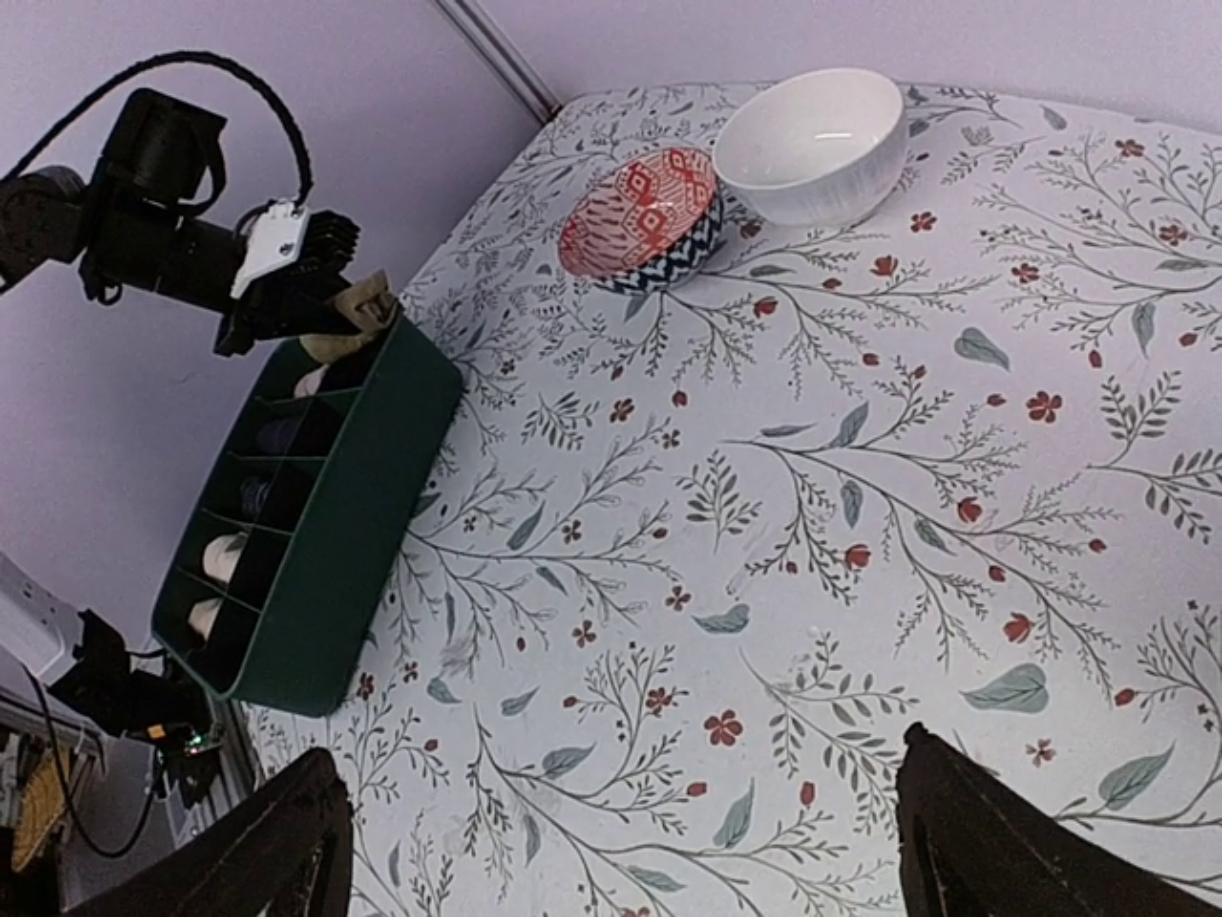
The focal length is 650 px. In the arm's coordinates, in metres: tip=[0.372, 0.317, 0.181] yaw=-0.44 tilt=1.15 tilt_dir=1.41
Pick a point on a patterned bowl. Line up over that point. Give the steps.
Patterned bowl: pixel (642, 230)
Spot straight below the gripper: (857, 812)
Offset right in the image ≈ -0.066 m
Offset up in the image ≈ 0.377 m
Image right, in the arm's axes = (cos(yaw), sin(yaw)) = (cos(-0.44), sin(-0.44)) = (0.905, -0.426)
Image up, in the arm's axes = (-sin(yaw), cos(yaw)) = (0.426, 0.905)
Move = offset right × image right + offset up × image up = -0.066 × (0.905, -0.426) + 0.377 × (0.426, 0.905) = (0.101, 0.369) m
Goal = tip + move = (0.372, 0.317) + (0.101, 0.369) = (0.473, 0.686) m
Distance to move = √(0.101² + 0.369²) = 0.383 m
Lined up already (within 0.02 m)? 0.383 ≥ 0.02, so no
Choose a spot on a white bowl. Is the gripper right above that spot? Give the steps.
White bowl: pixel (812, 151)
Spot straight below the gripper: (857, 812)
Offset right in the image ≈ 0.066 m, ignoring height (the point only appears left of the landing spot because of the viewpoint)
Offset up in the image ≈ 0.363 m
Image right, in the arm's axes = (cos(yaw), sin(yaw)) = (cos(-0.44), sin(-0.44)) = (0.905, -0.426)
Image up, in the arm's axes = (-sin(yaw), cos(yaw)) = (0.426, 0.905)
Move = offset right × image right + offset up × image up = 0.066 × (0.905, -0.426) + 0.363 × (0.426, 0.905) = (0.214, 0.300) m
Goal = tip + move = (0.372, 0.317) + (0.214, 0.300) = (0.586, 0.617) m
Distance to move = √(0.214² + 0.300²) = 0.369 m
Lined up (within 0.02 m)? 0.369 ≥ 0.02, so no
